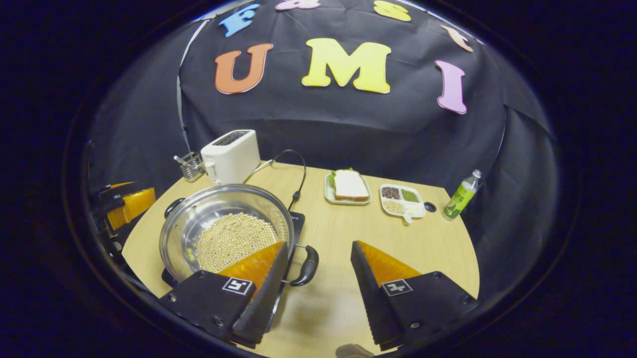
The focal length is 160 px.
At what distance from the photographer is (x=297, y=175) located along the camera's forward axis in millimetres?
584

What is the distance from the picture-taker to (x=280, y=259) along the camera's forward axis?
115 millimetres

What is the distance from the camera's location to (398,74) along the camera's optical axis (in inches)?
17.59

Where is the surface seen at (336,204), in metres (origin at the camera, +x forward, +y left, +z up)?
(0.477, -0.051, -0.075)

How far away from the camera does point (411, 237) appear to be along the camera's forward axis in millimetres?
372

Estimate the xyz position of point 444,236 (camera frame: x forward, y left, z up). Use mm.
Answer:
(359, -390, -190)

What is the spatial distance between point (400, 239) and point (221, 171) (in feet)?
1.838

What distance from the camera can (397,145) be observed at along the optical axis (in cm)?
62.8

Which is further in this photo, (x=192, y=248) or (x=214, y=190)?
(x=214, y=190)

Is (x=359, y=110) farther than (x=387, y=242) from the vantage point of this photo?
Yes

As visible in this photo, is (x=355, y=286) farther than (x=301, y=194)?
No

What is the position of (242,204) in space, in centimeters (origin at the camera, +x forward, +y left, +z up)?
(31.8, 16.8, -5.3)

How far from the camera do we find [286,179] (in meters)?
0.561

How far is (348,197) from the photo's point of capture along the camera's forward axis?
0.464 metres

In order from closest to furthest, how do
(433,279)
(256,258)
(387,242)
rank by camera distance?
(433,279)
(256,258)
(387,242)

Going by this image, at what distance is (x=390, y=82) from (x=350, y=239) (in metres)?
0.666

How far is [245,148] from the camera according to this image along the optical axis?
1.626 ft

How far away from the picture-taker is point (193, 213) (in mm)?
258

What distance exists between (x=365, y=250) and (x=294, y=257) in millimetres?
249

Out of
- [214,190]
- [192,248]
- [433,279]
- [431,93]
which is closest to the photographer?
[433,279]

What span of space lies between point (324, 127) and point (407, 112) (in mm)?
365

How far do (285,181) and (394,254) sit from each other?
1.417ft

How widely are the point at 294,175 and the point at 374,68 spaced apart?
23.60 inches
